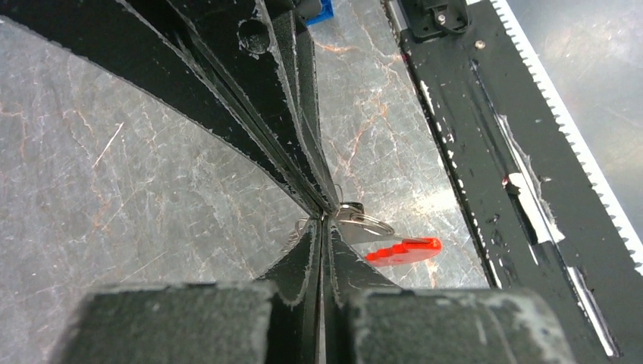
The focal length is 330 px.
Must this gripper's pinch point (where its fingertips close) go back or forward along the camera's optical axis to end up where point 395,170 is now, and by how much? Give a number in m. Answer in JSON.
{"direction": "forward", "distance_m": 0.196}

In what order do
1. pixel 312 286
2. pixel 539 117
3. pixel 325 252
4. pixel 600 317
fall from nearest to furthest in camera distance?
pixel 312 286 → pixel 325 252 → pixel 600 317 → pixel 539 117

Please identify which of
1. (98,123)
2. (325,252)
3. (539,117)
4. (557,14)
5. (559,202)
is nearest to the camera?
(325,252)

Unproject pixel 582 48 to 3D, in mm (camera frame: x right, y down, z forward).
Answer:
(277, -146, 352)

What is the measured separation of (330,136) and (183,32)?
0.965 ft

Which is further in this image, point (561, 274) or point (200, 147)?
point (200, 147)

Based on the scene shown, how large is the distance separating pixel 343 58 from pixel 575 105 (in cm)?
25.6

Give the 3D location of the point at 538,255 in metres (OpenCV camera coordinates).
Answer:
(0.193, 0.066, 0.295)

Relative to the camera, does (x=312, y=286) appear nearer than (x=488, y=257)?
Yes

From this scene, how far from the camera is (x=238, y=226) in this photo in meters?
0.355

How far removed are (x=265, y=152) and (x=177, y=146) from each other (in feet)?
1.102

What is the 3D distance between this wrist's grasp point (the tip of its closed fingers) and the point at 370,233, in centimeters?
3.6

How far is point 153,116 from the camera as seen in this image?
1.393ft

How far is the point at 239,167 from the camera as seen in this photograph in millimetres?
378

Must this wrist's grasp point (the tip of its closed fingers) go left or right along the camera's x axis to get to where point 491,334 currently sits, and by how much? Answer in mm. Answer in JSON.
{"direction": "right", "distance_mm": 17}

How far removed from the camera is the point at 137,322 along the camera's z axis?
0.031m

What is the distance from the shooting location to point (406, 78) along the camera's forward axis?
0.379 metres

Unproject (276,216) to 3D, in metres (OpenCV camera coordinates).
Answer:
(-0.054, 0.036, 0.352)

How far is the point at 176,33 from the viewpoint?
0.080 m

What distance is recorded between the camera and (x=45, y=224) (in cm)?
39.9

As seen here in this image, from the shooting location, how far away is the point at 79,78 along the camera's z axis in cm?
47.1

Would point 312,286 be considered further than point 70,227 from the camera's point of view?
No

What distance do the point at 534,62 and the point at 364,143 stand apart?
0.678ft

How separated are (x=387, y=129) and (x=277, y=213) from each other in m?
0.151

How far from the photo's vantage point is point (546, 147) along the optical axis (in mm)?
324

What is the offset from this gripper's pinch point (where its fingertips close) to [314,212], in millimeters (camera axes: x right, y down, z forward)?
(-3, -6, -14)

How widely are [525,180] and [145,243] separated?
1.335 feet
